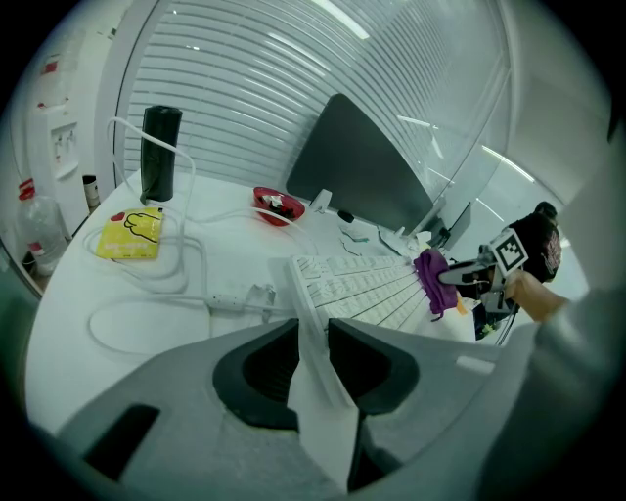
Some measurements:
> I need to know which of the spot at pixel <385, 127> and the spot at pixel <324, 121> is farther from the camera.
spot at pixel <385, 127>
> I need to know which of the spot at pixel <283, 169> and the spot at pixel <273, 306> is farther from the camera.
spot at pixel <283, 169>
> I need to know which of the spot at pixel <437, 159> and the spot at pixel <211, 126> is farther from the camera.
spot at pixel <437, 159>
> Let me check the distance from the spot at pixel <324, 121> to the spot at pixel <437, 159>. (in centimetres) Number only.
64.0
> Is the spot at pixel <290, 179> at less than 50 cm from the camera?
yes
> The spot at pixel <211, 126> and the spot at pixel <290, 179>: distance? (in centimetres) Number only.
19.3
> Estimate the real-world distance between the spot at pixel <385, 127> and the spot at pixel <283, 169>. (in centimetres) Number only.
33.0
